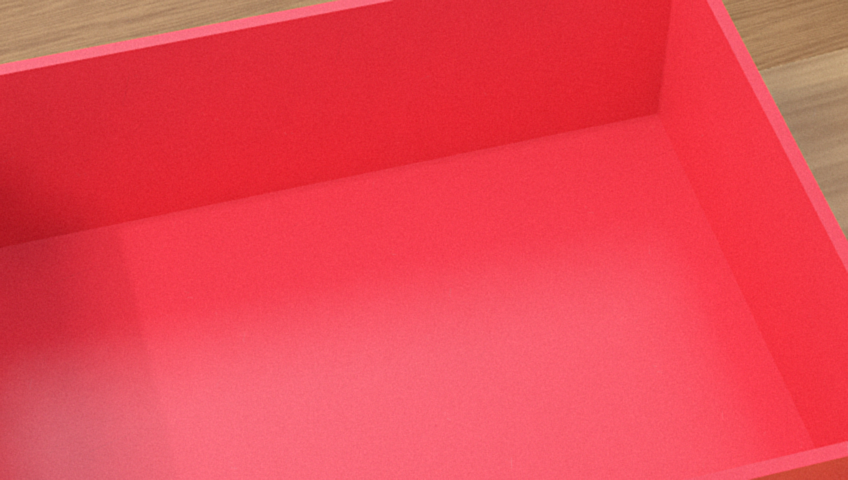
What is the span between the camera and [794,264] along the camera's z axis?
0.63m

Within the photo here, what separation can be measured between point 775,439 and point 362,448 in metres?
0.13

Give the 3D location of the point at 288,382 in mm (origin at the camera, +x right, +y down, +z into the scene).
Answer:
(-42, 44, 659)

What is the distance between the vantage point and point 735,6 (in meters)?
1.95

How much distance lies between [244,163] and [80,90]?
0.223 feet

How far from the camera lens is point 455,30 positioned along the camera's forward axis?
2.213 feet

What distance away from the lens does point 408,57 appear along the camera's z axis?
2.224ft

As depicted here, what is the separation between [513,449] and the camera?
64.4 cm

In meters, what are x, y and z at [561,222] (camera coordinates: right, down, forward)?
(0.046, -0.006, 0.701)

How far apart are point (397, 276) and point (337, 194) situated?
4.1cm

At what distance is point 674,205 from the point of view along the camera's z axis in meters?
0.71

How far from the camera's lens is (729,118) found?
659 millimetres

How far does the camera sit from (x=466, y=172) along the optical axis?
2.347 ft

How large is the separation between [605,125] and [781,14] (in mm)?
1249

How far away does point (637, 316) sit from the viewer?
0.68 metres

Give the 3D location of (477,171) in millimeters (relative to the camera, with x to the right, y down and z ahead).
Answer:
(18, -23, 716)

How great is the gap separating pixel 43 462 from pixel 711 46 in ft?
0.80

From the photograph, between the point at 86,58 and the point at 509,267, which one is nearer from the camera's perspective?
the point at 86,58

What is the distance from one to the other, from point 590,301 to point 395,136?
0.09 m
